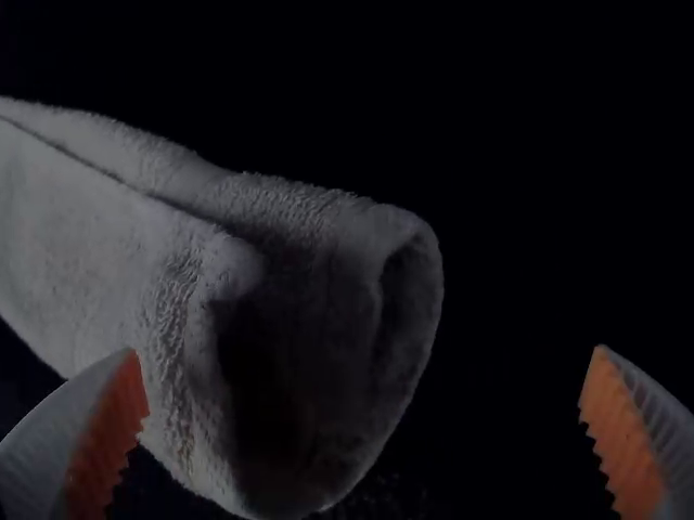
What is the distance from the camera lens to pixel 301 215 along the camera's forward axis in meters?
0.132

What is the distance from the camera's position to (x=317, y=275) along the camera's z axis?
0.438ft

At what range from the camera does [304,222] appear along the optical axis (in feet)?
0.435

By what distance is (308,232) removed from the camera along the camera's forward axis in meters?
0.133

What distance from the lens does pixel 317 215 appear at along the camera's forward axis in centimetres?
13.3

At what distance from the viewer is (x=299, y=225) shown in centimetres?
13.3

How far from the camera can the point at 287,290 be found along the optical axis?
13.4cm

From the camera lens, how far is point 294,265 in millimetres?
134
